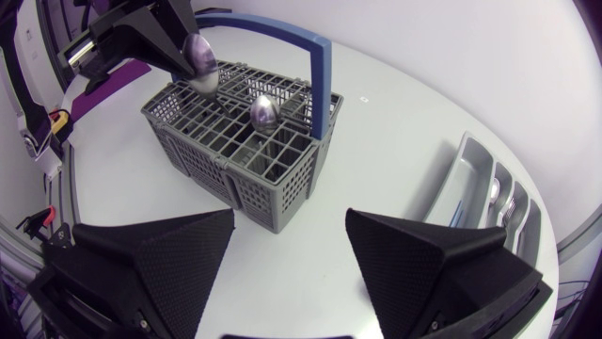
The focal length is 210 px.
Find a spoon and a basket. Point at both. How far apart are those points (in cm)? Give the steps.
Spoon: pixel (264, 107), depth ≈ 20.8 cm
Basket: pixel (237, 169), depth ≈ 17.9 cm
Offset across the image ≈ 6.3 cm
Depth offset = 20.8 - 17.9 = 2.9 cm
Distance = sqrt(offset across the image^2 + depth offset^2) = sqrt(6.3^2 + 2.9^2) = 6.9 cm
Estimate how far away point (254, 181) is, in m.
0.18
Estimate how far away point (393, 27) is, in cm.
51.9
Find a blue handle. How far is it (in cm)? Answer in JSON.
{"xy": [261, 24], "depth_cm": 14.0}
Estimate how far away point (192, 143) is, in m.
0.20
